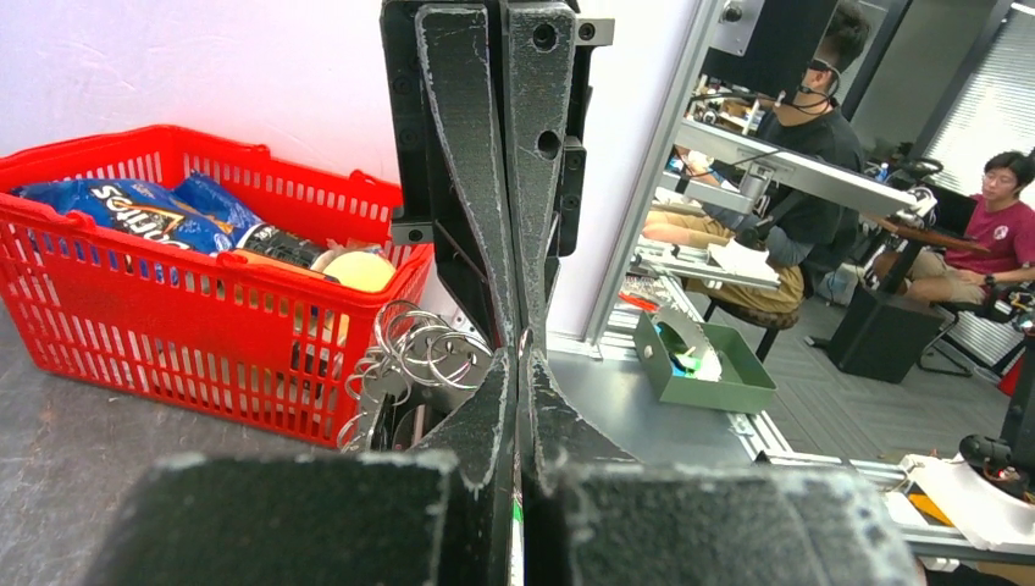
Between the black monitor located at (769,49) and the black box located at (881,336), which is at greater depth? the black box
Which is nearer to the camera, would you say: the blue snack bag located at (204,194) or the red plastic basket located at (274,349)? the red plastic basket
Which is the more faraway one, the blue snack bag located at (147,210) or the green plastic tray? the green plastic tray
